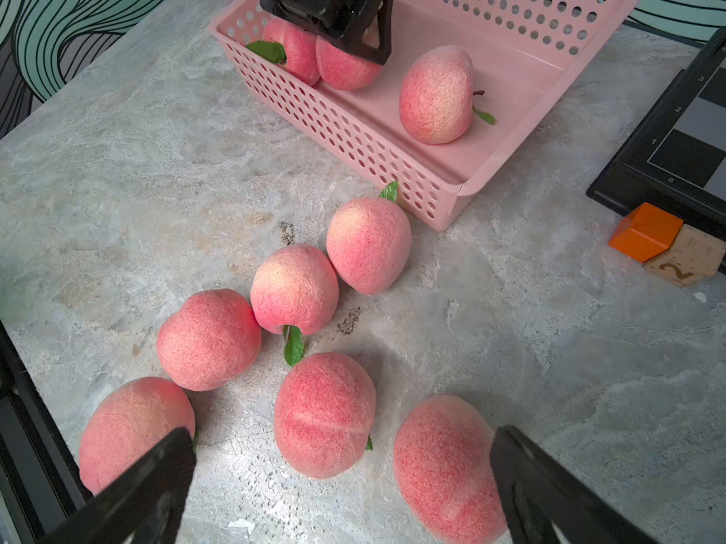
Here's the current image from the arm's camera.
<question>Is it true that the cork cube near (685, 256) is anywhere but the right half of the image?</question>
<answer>No</answer>
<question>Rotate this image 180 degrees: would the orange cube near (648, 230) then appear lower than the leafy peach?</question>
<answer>No</answer>
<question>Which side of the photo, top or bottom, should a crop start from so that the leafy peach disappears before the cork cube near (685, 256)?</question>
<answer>Top</answer>
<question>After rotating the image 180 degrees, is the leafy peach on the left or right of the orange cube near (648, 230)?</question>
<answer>Right</answer>
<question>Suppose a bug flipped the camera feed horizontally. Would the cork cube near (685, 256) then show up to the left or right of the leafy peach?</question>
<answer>Left</answer>
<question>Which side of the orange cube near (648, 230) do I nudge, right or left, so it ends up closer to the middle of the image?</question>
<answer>Right</answer>
